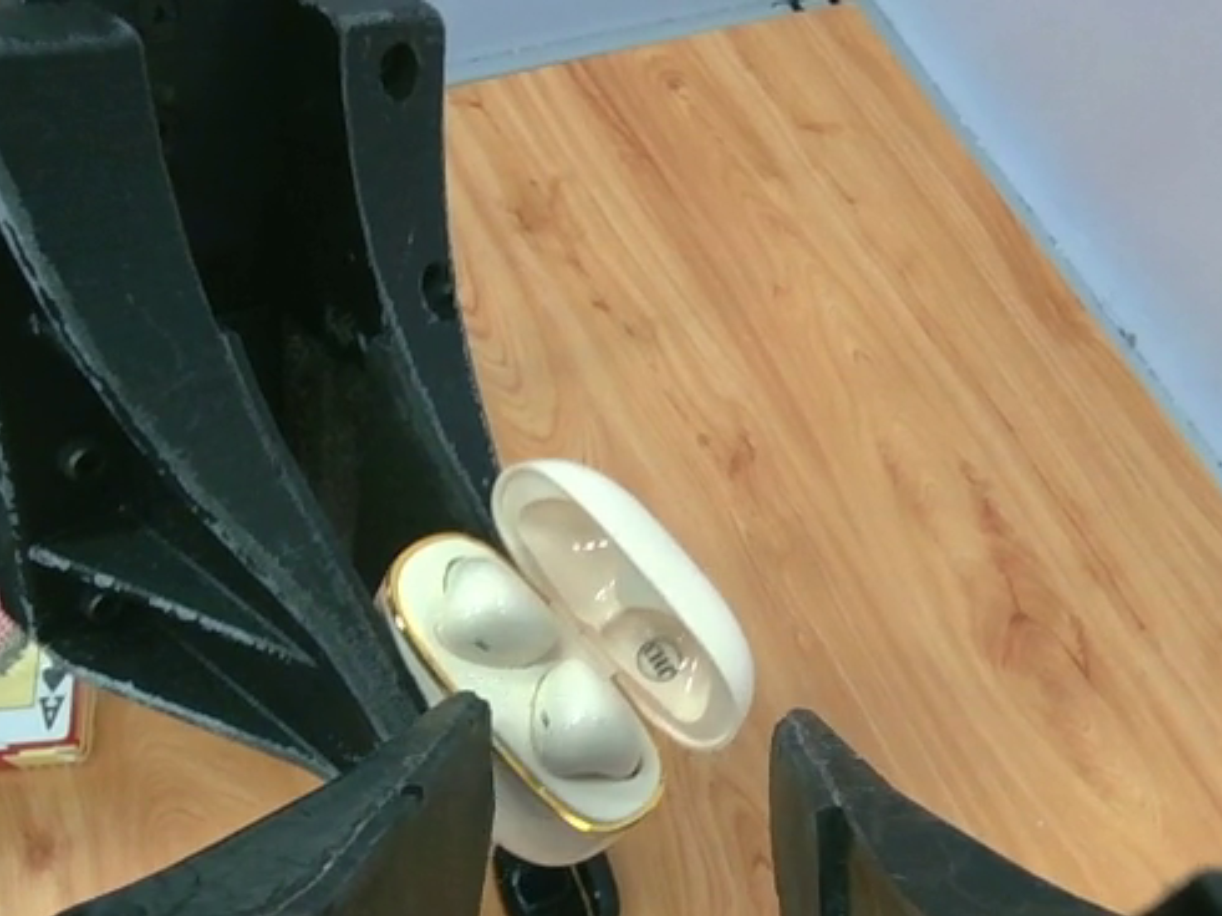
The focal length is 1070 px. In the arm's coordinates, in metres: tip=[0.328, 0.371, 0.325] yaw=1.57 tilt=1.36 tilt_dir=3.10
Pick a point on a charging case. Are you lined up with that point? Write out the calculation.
Charging case: at (648, 628)
Going straight down, the gripper lands at: (625, 730)
Gap right in the image ≈ 0.003 m
Gap up in the image ≈ 0.016 m
Image right, in the arm's axes = (cos(yaw), sin(yaw)) = (cos(1.57), sin(1.57)) = (0.001, 1.000)
Image up, in the arm's axes = (-sin(yaw), cos(yaw)) = (-1.000, 0.001)
Move = gap right · image right + gap up · image up = 0.003 · (0.001, 1.000) + 0.016 · (-1.000, 0.001) = (-0.016, 0.003) m
Goal = tip + move = (0.328, 0.371) + (-0.016, 0.003) = (0.312, 0.374) m
Distance to move = √((-0.016)² + 0.003²) = 0.016 m
Lined up (within 0.02 m)? 0.016 < 0.02, so yes
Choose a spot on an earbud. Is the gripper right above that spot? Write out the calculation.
Earbud: at (591, 747)
Going straight down, the gripper lands at: (625, 730)
Gap right in the image ≈ -0.004 m
Gap up in the image ≈ -0.003 m
Image right, in the arm's axes = (cos(yaw), sin(yaw)) = (cos(1.57), sin(1.57)) = (0.001, 1.000)
Image up, in the arm's axes = (-sin(yaw), cos(yaw)) = (-1.000, 0.001)
Move = gap right · image right + gap up · image up = -0.004 · (0.001, 1.000) + (-0.003) · (-1.000, 0.001) = (0.003, -0.004) m
Goal = tip + move = (0.328, 0.371) + (0.003, -0.004) = (0.331, 0.367) m
Distance to move = √(0.003² + (-0.004)²) = 0.005 m
Lined up (within 0.02 m)? 0.005 < 0.02, so yes
